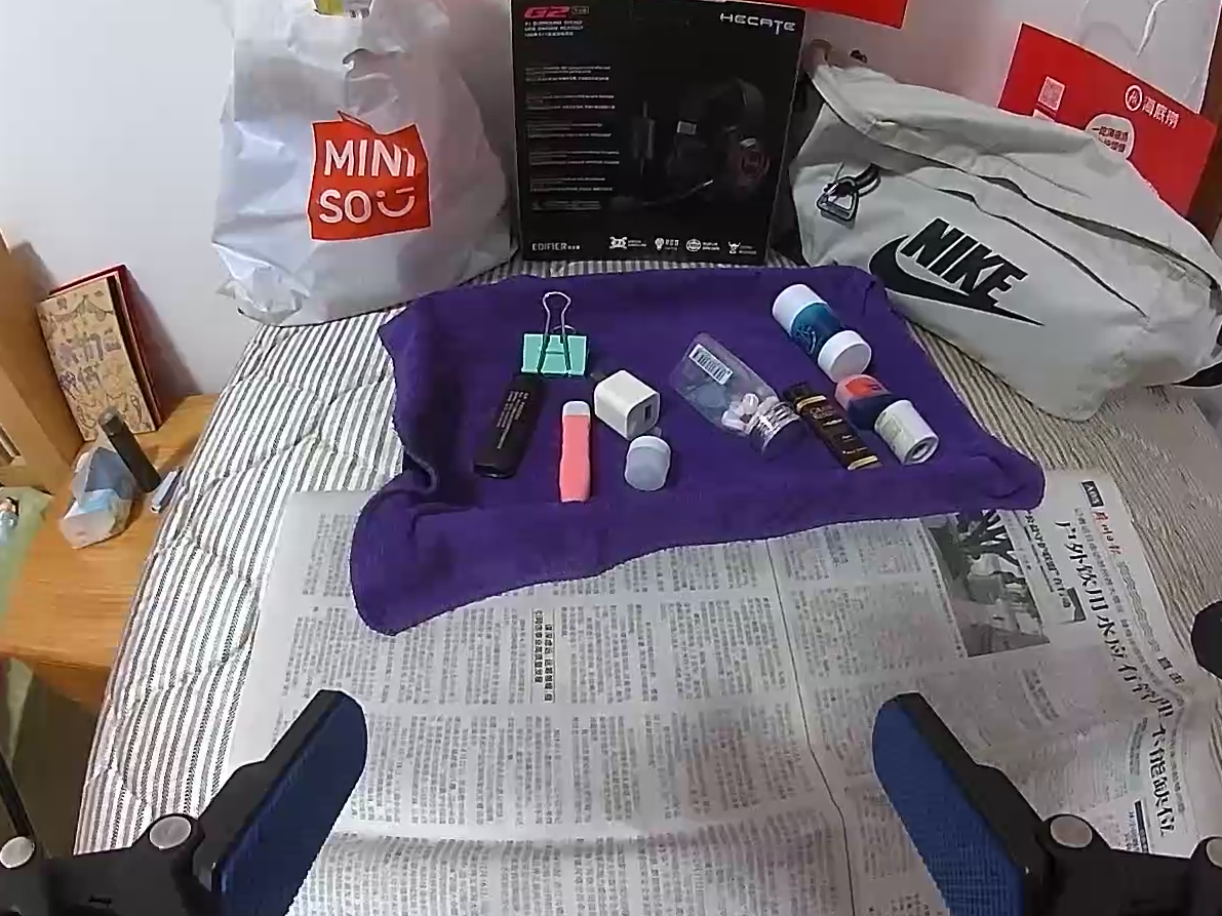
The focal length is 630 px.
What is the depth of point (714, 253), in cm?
50.2
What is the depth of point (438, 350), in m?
0.389
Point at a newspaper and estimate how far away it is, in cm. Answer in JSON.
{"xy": [621, 884], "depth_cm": 21.6}
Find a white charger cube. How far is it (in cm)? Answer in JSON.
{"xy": [627, 403], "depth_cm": 35.0}
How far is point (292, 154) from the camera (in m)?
0.339
